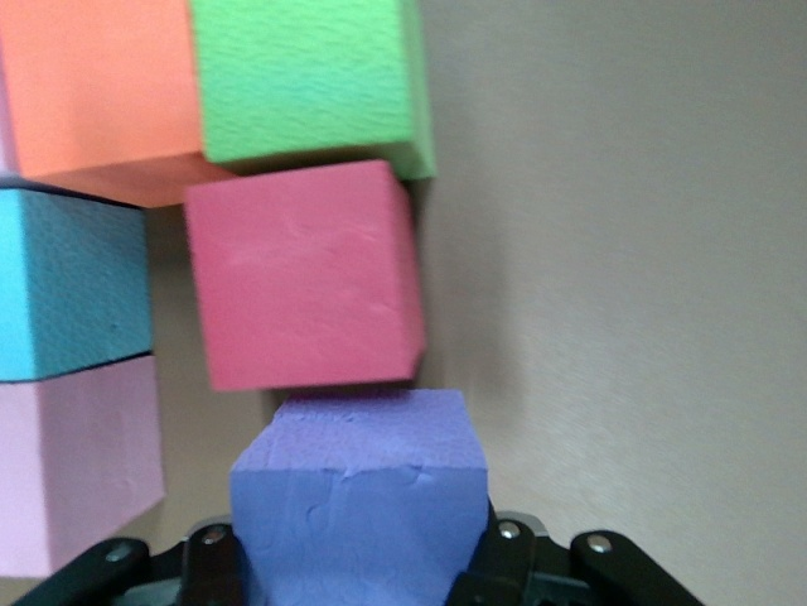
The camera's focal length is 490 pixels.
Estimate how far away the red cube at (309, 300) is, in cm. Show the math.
True span ≈ 5.9 cm
Edges: (292, 169), (321, 386)
Span in pixels = √((321 - 292)² + (386 - 169)²) = 219 px
Distance = focal length × true span / span in pixels = 490 × 5.9 / 219 = 13.2 cm
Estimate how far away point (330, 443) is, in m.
0.119
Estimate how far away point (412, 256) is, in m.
0.181
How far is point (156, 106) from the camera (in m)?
0.135
